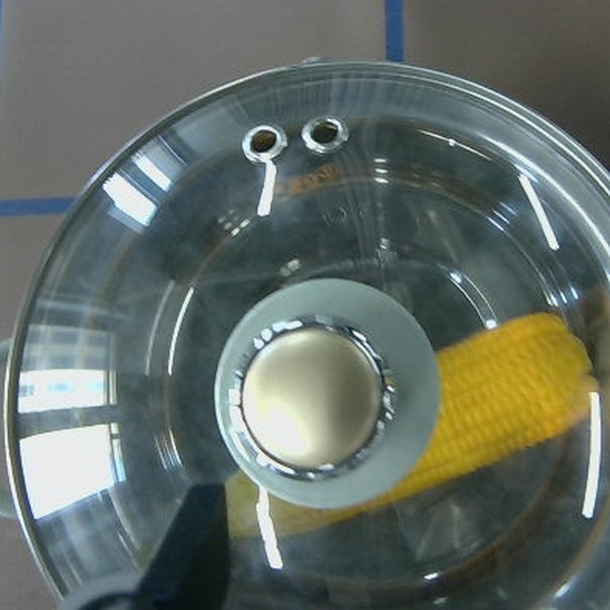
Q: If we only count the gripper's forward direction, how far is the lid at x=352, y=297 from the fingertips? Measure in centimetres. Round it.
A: ~6 centimeters
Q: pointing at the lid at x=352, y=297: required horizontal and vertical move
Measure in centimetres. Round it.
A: left by 2 centimeters, up by 4 centimeters
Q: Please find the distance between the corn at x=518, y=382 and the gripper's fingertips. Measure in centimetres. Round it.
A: ~13 centimeters
